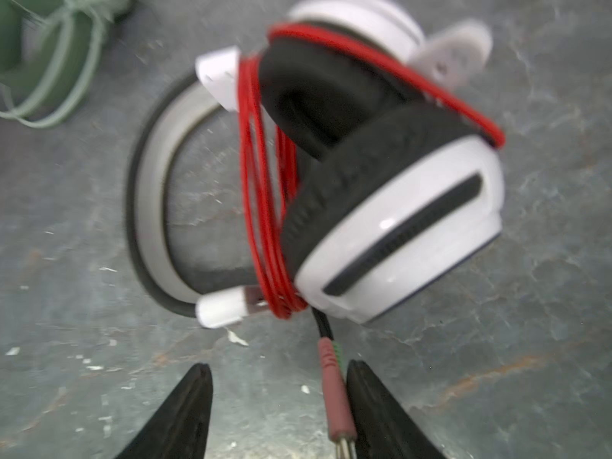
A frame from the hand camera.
Input: At what distance from the camera does the surface at (23, 414) appear?
Output: 191 mm
Input: Answer this for the image: the surface at (128, 377) closer to the camera than the surface at (88, 225)? (Y/N)
Output: Y
Input: is the surface at (432, 213) closer than 100 mm to the camera
(Y/N)
Output: Y
Input: Check: the surface at (164, 185) nearer than 360 mm to camera? (Y/N)
Output: Y
Input: Which one is deeper in the image, the surface at (31, 83) or the surface at (203, 254)?
Output: The surface at (31, 83)
